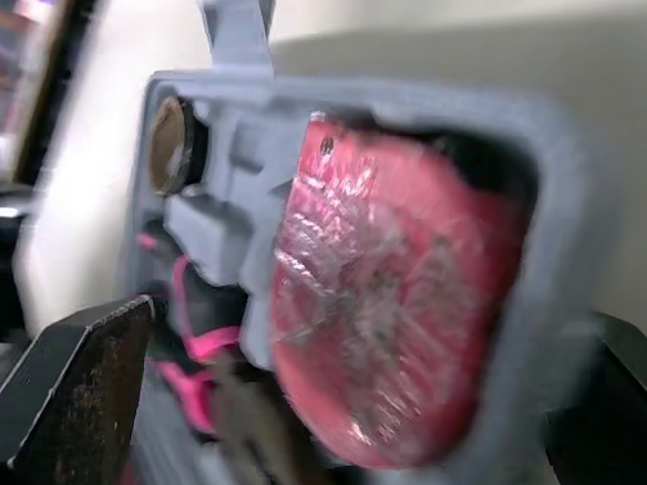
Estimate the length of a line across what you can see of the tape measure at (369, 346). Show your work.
Actual span ~ 5.2 cm
Opposite edges: (339, 455), (427, 145)
Apparent span = sqrt((427 - 339)**2 + (455 - 145)**2) = 322 px
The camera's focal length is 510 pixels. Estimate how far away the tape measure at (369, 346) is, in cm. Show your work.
Depth = focal length * actual span / apparent span = 510 * 5.2 / 322 = 8.2 cm
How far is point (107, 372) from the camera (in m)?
0.08
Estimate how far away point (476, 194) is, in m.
0.07
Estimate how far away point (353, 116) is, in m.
0.10
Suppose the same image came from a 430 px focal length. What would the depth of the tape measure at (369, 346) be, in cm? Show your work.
Depth = focal length * actual span / apparent span = 430 * 5.2 / 322 = 6.9 cm
